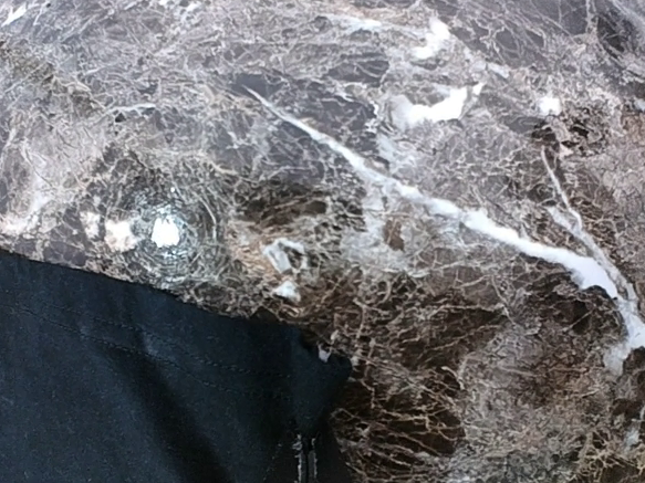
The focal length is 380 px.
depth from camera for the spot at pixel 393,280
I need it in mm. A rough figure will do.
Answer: 101 millimetres
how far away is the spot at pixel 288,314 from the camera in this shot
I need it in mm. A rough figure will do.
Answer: 103 millimetres
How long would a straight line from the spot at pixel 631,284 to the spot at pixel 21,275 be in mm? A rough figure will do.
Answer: 212 millimetres
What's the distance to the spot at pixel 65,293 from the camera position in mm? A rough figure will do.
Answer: 108 millimetres
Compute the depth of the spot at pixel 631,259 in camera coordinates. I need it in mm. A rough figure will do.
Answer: 94 millimetres
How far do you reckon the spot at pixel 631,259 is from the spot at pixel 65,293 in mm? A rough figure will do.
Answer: 188 millimetres
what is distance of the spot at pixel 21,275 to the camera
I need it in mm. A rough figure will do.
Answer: 110 millimetres
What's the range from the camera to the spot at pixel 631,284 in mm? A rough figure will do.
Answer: 94 millimetres
